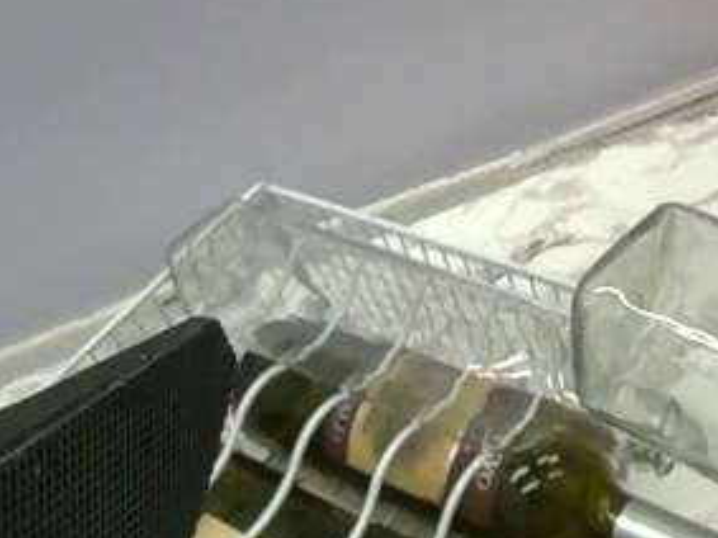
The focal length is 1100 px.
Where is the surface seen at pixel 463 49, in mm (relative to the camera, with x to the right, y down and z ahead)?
(71, -150, 745)

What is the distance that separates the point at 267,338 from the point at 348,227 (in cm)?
7.4

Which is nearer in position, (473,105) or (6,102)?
(6,102)

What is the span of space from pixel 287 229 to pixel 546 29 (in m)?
0.269

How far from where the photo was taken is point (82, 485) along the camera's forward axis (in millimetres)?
115

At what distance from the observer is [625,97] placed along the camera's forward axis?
801 millimetres

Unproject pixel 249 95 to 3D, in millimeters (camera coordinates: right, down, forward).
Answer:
(-67, -112, 730)

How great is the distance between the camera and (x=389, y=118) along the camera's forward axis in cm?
76.5

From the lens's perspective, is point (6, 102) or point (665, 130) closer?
point (6, 102)

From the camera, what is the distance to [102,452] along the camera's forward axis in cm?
11.8

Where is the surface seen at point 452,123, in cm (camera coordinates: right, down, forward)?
(6.7, -10.3, 77.8)

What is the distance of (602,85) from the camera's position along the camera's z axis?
2.589ft

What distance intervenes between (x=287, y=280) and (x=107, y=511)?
1.629ft

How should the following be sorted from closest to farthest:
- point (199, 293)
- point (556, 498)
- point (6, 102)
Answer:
point (556, 498) → point (199, 293) → point (6, 102)

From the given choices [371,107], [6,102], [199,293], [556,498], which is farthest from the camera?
[371,107]

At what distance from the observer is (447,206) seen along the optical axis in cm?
77.9

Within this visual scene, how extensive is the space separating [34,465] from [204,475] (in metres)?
0.045

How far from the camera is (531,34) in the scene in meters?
0.749

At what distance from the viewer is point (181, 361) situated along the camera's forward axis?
0.459ft

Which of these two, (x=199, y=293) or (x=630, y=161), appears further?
(x=630, y=161)

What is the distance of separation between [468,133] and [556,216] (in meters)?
0.097

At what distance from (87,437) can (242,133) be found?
0.642 metres

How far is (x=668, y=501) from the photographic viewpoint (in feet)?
1.830
